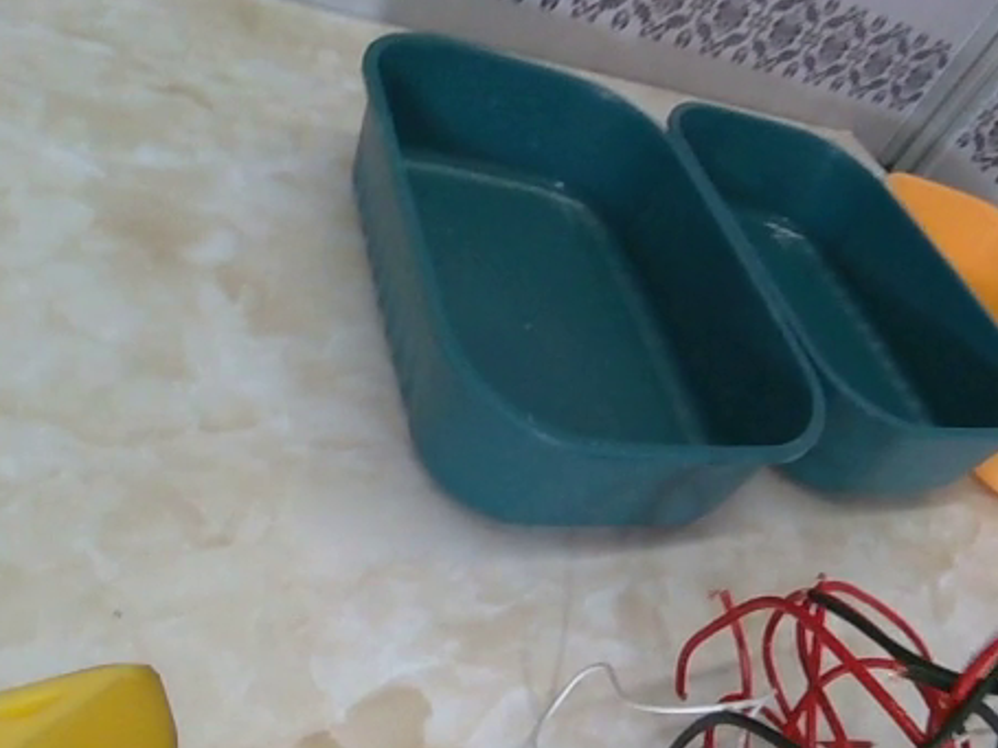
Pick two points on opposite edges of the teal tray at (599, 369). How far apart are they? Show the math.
True size ≈ 24.3 cm
Edge pixels: (386, 38), (683, 520)
Size in pixels = √((683 − 386)² + (520 − 38)²) = 566 px
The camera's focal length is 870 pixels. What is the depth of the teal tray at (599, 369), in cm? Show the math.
Depth = focal length × true size ÷ size in pixels = 870 × 24.3 ÷ 566 = 37.4 cm
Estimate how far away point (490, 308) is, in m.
0.39
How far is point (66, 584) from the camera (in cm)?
23.3
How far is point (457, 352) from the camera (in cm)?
26.6
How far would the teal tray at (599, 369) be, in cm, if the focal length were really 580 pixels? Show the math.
Depth = focal length × true size ÷ size in pixels = 580 × 24.3 ÷ 566 = 24.9 cm
